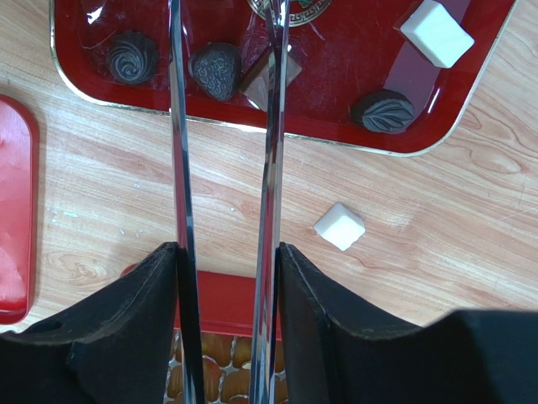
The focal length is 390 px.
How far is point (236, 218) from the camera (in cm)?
28.7
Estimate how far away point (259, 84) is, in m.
0.22
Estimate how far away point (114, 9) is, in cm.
21.5
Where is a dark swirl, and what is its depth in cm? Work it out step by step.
Location: (133, 58)
Opposite edges: (126, 84), (139, 32)
Span in the image = √((139 − 126)² + (84 − 32)²) = 54 px
Actual span ≈ 3.0 cm
Depth = focal length × actual span / span in the image = 390 × 3.0 / 54 = 21.7 cm
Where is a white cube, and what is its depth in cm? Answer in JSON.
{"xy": [437, 32], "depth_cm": 21.4}
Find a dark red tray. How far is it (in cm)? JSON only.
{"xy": [71, 89], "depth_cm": 21.6}
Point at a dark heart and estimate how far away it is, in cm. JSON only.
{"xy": [216, 70], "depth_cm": 21.7}
